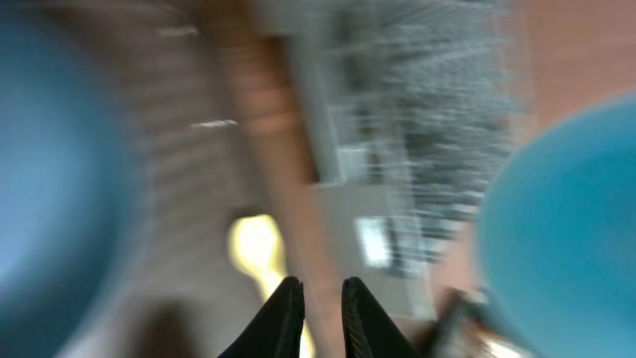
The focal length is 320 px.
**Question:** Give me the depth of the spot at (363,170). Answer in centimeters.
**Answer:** 29.5

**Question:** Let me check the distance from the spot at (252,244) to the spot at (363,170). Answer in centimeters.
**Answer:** 11.8

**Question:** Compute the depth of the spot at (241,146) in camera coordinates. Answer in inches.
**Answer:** 11.2

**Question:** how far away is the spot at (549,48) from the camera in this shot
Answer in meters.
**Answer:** 0.635

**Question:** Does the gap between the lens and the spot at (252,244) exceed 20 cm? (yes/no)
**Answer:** yes

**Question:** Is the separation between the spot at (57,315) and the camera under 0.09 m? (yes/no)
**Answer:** no

